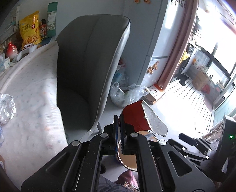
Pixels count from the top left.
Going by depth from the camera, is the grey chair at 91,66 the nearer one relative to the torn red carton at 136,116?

No.

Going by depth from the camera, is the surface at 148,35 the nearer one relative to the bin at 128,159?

No.

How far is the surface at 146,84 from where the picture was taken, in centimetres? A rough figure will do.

108 centimetres.

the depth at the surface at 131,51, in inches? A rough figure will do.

36 inches.

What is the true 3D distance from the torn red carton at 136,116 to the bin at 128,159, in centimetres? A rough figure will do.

55 centimetres.

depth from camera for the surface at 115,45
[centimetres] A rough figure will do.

22 centimetres.

